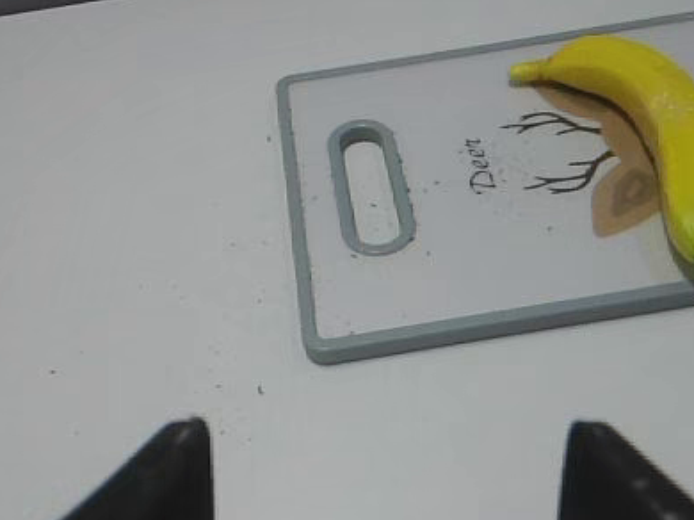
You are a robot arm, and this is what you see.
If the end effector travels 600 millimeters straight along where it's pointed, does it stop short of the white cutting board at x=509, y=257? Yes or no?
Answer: No.
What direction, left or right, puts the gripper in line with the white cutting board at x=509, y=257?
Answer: Right.
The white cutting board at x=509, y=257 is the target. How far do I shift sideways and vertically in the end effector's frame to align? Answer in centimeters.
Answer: 7 centimeters to the right and 8 centimeters down.
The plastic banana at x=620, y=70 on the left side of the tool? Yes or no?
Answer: No.
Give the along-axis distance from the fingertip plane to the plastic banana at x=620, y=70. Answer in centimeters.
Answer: 39 centimeters.
